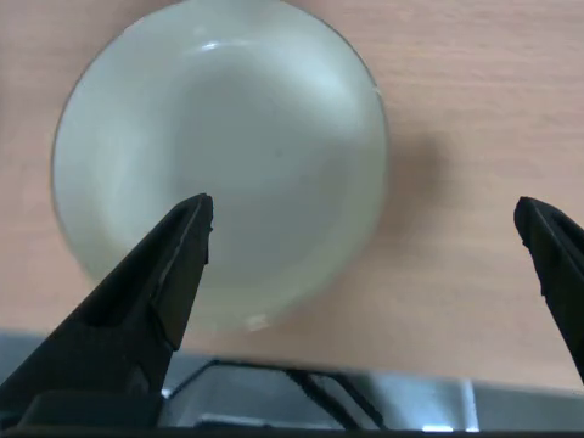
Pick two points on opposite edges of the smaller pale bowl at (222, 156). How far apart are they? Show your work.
Actual size: about 15.1 cm
Edges: (75, 90), (373, 224)
Size in the image = sqrt((373 - 75)^2 + (224 - 90)^2) = 327 px
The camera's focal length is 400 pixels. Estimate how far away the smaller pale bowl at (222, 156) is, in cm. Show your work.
Depth = focal length * actual size / size in the image = 400 * 15.1 / 327 = 18.5 cm
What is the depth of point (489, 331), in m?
0.19
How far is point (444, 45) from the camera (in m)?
0.20
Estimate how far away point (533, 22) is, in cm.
19.3
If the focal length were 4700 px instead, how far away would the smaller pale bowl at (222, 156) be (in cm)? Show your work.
Depth = focal length * actual size / size in the image = 4700 * 15.1 / 327 = 217.0 cm
